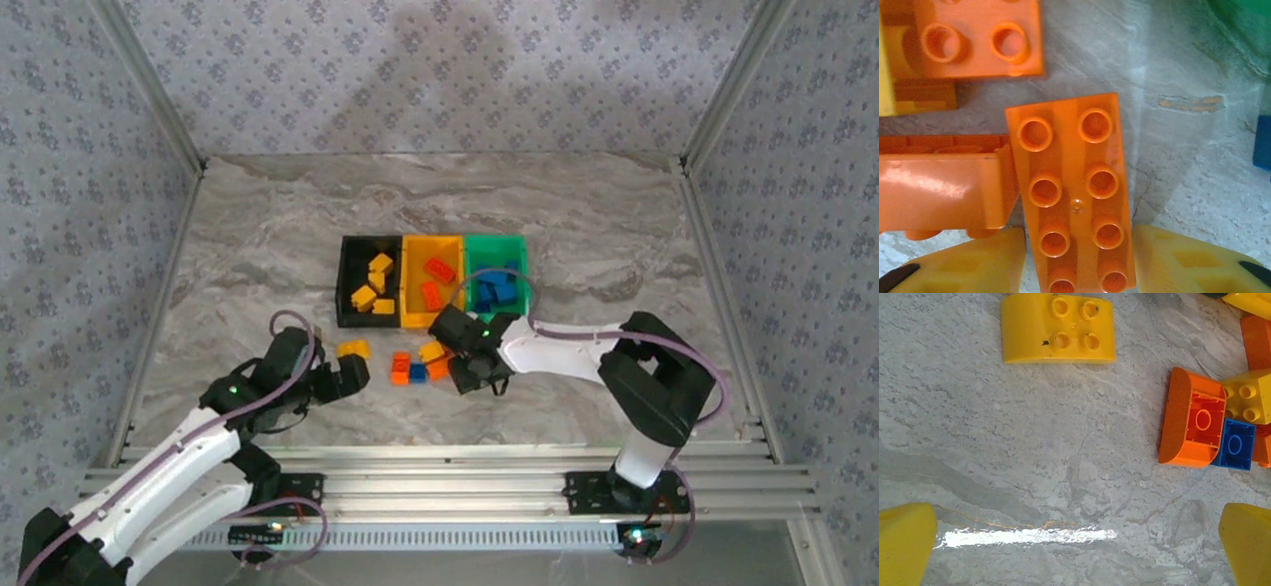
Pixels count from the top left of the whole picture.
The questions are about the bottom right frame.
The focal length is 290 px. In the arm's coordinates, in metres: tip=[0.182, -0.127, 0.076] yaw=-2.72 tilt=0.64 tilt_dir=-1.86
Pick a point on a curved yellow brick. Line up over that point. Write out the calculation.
Curved yellow brick: at (1055, 328)
Where the gripper would land: (1024, 479)
Offset right in the picture ≈ 0.009 m
Offset up in the picture ≈ 0.076 m
Picture right, in the arm's axes = (cos(yaw), sin(yaw)) = (cos(-2.72), sin(-2.72)) = (-0.912, -0.409)
Picture up, in the arm's axes = (-sin(yaw), cos(yaw)) = (0.409, -0.912)
Move = offset right × picture right + offset up × picture up = 0.009 × (-0.912, -0.409) + 0.076 × (0.409, -0.912) = (0.023, -0.073) m
Goal = tip + move = (0.182, -0.127) + (0.023, -0.073) = (0.205, -0.200) m
Length of the move = √(0.023² + (-0.073)²) = 0.077 m
Lined up already (within 0.02 m)? 0.077 ≥ 0.02, so no
